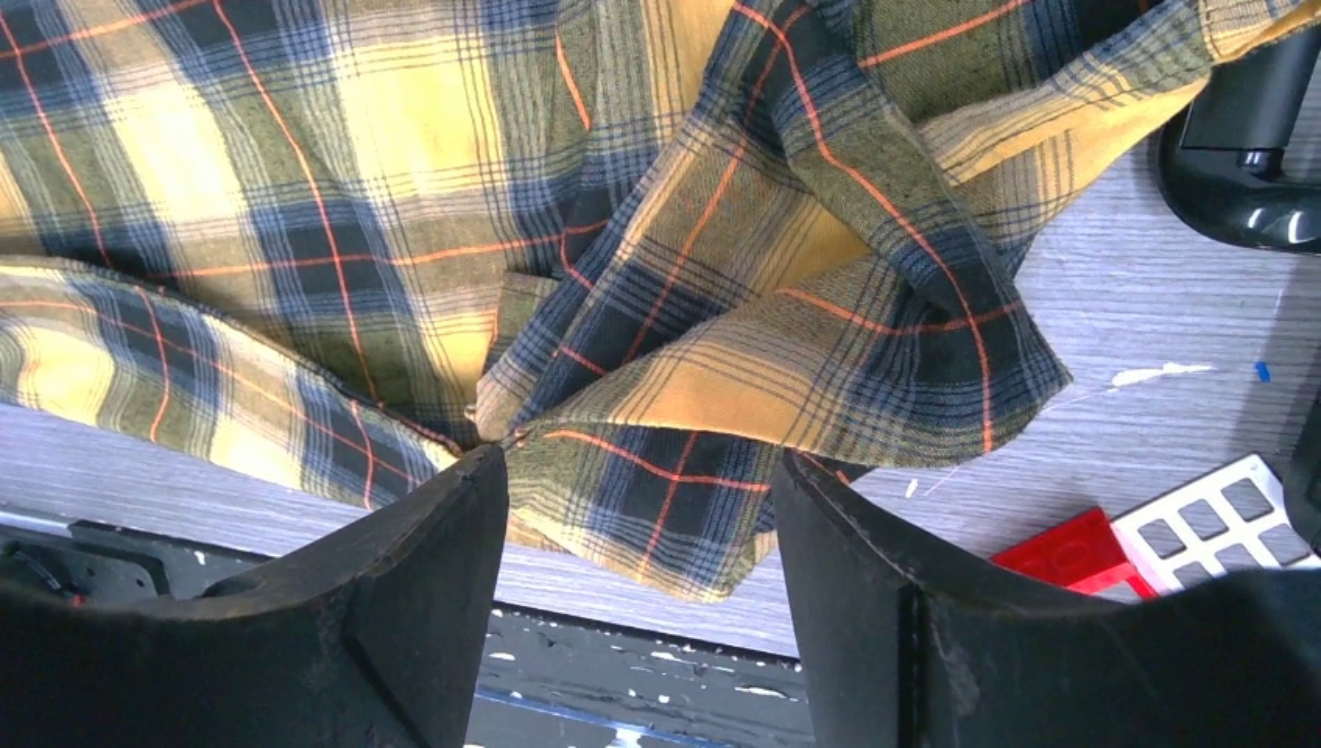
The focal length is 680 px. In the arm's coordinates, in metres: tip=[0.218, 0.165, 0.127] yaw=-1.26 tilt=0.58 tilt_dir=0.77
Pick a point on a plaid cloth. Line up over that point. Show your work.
Plaid cloth: at (617, 234)
Going straight down, the gripper lands at: (678, 403)
Error right in the picture: about -0.037 m
Error up in the picture: about 0.035 m
Picture right, in the arm's axes = (cos(yaw), sin(yaw)) = (cos(-1.26), sin(-1.26)) = (0.306, -0.952)
Picture up, in the arm's axes = (-sin(yaw), cos(yaw)) = (0.952, 0.306)
Move = error right * picture right + error up * picture up = -0.037 * (0.306, -0.952) + 0.035 * (0.952, 0.306) = (0.022, 0.046) m
Target = tip + move = (0.218, 0.165) + (0.022, 0.046) = (0.240, 0.211) m
Distance to move = sqrt(0.022^2 + 0.046^2) = 0.051 m
Lined up before moving (within 0.02 m)? 0.051 >= 0.02, so no
